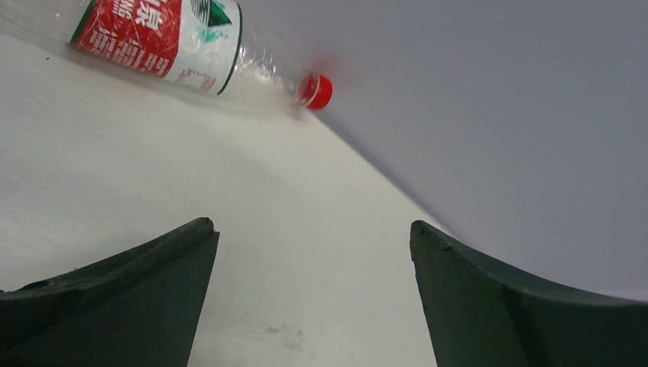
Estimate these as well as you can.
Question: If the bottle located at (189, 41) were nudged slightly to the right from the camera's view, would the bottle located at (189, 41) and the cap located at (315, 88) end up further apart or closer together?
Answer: Closer together.

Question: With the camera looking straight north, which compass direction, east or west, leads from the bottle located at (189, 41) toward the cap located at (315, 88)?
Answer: East.

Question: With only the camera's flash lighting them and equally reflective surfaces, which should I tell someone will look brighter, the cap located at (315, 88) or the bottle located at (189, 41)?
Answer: The bottle.

